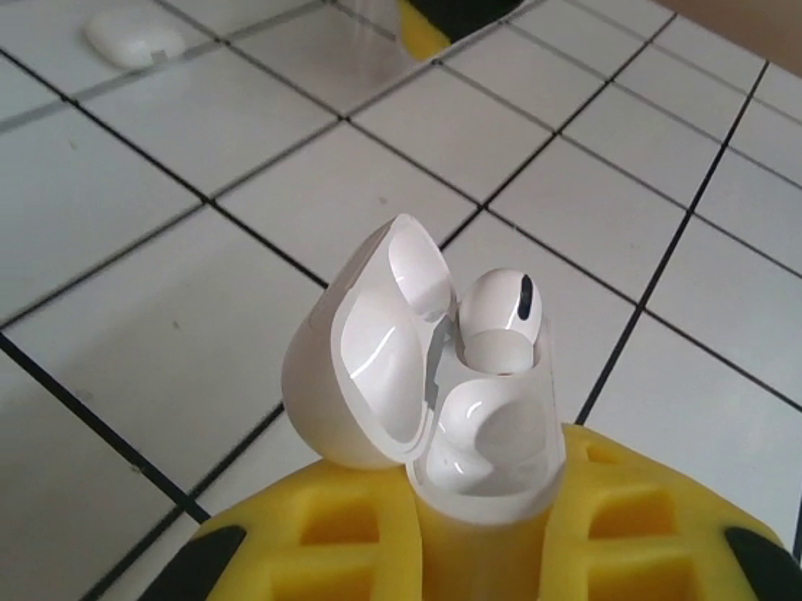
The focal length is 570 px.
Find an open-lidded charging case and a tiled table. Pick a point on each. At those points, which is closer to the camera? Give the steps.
Open-lidded charging case: at (492, 450), depth ≈ 7.7 cm
Tiled table: at (159, 328), depth ≈ 22.7 cm
Compare the depths: 7.7 < 22.7
Answer: open-lidded charging case
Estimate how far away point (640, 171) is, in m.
0.378
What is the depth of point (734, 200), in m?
0.384
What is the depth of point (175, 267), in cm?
24.7
